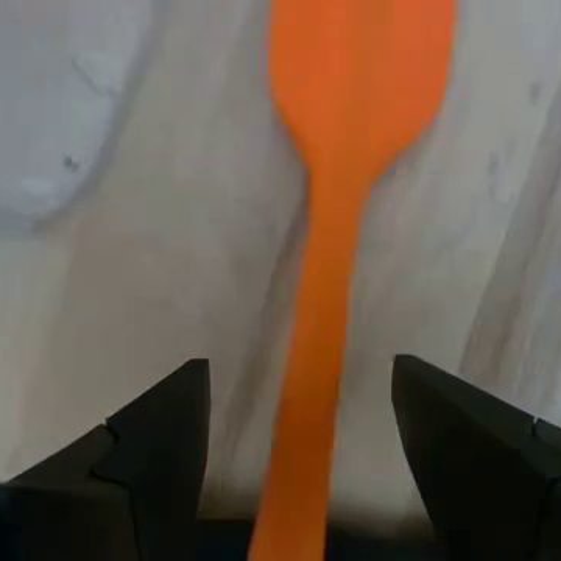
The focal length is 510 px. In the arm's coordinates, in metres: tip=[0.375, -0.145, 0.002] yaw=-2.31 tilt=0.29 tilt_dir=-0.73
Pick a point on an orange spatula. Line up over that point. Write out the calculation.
Orange spatula: at (337, 234)
Spot straight below the gripper: (296, 374)
Error right in the image ~ 0.008 m
Error up in the image ~ 0.030 m
Image right, in the arm's axes = (cos(yaw), sin(yaw)) = (cos(-2.31), sin(-2.31)) = (-0.674, -0.739)
Image up, in the arm's axes = (-sin(yaw), cos(yaw)) = (0.739, -0.674)
Move = error right * image right + error up * image up = 0.008 * (-0.674, -0.739) + 0.030 * (0.739, -0.674) = (0.017, -0.026) m
Goal = tip + move = (0.375, -0.145) + (0.017, -0.026) = (0.392, -0.171) m
Distance to move = sqrt(0.017**2 + (-0.026)**2) = 0.031 m
Lined up before moving (within 0.02 m)? 0.031 >= 0.02, so no
